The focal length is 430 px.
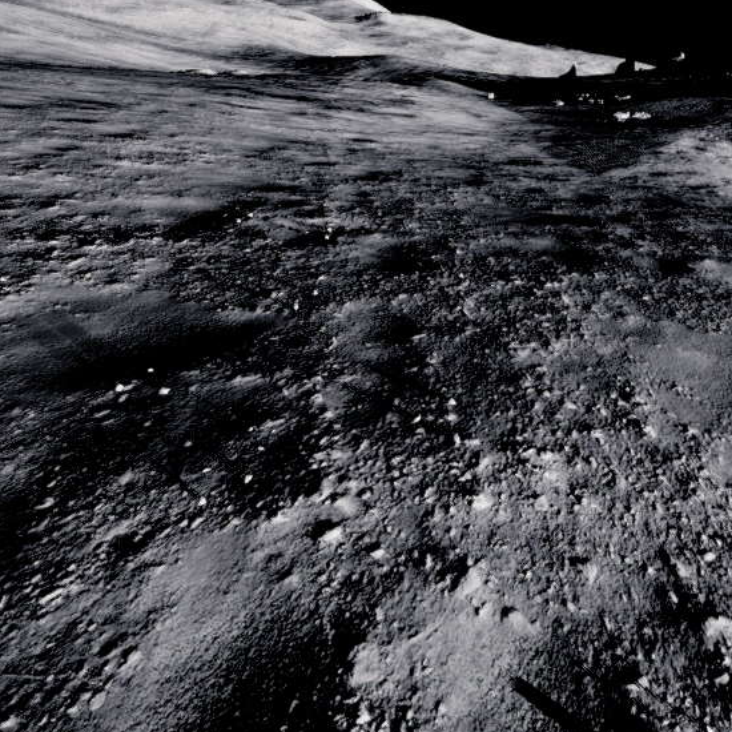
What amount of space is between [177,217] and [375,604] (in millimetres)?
4351

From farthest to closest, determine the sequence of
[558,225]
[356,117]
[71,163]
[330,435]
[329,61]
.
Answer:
[329,61], [356,117], [558,225], [71,163], [330,435]

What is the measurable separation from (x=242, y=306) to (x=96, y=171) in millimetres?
3866

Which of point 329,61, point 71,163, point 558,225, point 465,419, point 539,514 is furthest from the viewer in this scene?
point 329,61

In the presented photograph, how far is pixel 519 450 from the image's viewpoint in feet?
6.90

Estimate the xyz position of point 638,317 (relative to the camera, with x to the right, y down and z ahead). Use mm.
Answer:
(2307, -407, 3665)

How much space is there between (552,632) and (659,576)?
0.57 metres

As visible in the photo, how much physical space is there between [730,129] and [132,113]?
2456cm

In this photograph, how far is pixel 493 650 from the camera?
136cm

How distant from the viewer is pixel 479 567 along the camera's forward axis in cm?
158

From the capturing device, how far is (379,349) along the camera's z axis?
2.80 m

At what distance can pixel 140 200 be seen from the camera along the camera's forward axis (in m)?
4.72

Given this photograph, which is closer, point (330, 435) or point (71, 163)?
point (330, 435)

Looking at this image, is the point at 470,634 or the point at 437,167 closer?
the point at 470,634

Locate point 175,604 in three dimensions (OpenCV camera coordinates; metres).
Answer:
(-0.63, 0.79, 1.37)

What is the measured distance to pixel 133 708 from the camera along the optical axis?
1.15 m

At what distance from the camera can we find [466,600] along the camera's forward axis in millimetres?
1478

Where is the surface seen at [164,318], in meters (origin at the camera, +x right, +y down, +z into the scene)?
(-1.37, -0.32, 2.88)

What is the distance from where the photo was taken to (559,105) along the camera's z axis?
27809 mm

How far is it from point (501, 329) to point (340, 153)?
751 centimetres

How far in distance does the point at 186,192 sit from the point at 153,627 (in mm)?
5106

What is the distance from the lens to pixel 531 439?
7.14 ft

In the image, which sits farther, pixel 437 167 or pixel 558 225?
pixel 437 167
